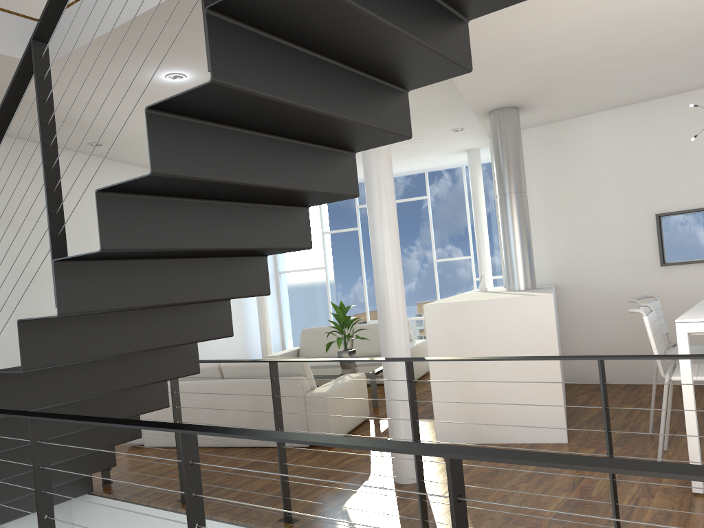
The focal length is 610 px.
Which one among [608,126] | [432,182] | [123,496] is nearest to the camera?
[123,496]

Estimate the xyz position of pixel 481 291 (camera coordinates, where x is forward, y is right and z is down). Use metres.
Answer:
(5.01, 1.06, 0.09)

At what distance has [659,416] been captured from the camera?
381cm

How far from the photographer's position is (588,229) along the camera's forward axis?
5016mm

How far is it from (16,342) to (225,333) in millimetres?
2797

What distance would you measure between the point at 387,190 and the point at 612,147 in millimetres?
2728

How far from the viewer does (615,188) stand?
4876mm

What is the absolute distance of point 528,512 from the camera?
98.9 inches

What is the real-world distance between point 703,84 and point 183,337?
161 inches

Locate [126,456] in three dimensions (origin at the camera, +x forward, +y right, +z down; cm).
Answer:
(410, -152, 119)

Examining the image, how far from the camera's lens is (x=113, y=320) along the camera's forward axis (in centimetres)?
222

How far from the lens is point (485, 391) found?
11.7ft

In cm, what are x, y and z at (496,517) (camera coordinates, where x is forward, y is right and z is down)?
(250, 59, 97)

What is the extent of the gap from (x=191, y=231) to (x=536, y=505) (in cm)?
182

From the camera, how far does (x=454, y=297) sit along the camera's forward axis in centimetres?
439

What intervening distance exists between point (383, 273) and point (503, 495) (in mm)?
1163

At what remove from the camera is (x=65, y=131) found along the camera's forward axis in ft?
15.5

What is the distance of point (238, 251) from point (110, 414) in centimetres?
113

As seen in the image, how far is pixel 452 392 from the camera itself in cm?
363

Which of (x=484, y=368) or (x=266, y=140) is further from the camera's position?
(x=484, y=368)

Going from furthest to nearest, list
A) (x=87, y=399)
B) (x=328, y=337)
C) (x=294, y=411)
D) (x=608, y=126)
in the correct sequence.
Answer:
(x=328, y=337)
(x=608, y=126)
(x=294, y=411)
(x=87, y=399)

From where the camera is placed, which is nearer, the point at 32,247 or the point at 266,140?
the point at 266,140
